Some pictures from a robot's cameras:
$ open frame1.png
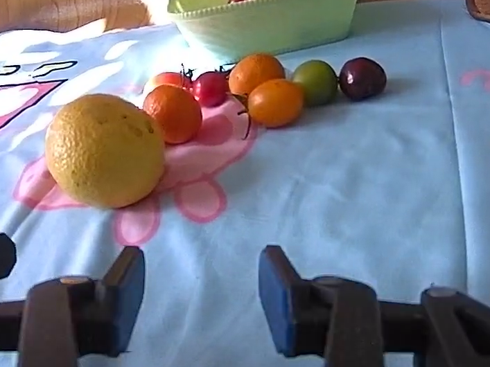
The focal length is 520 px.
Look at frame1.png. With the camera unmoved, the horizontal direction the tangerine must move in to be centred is right.
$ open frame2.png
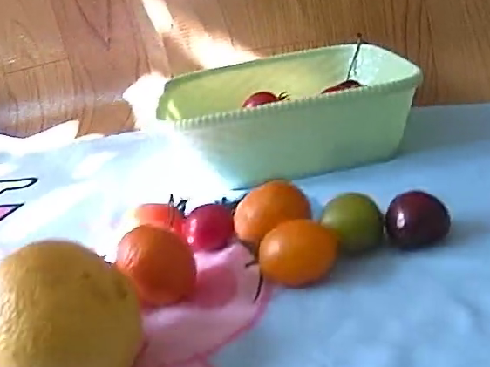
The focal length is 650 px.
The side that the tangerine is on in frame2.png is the left.
